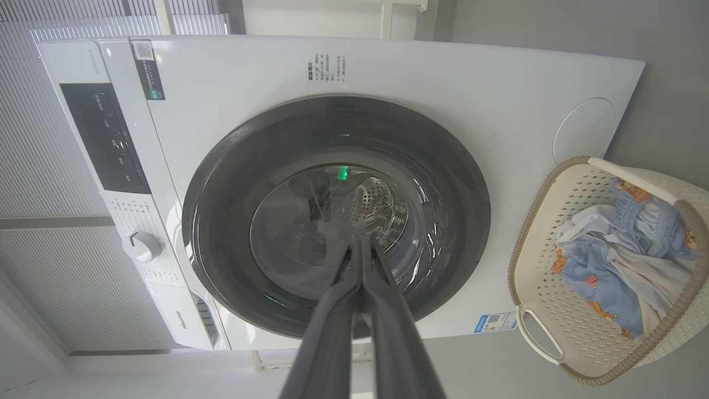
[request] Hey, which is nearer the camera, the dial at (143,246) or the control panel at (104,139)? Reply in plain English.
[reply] Of the two, the dial at (143,246) and the control panel at (104,139), the one nearest the camera is the control panel.
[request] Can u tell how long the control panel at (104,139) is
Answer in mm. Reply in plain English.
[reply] The longest side of the control panel at (104,139) is approximately 149 millimetres.
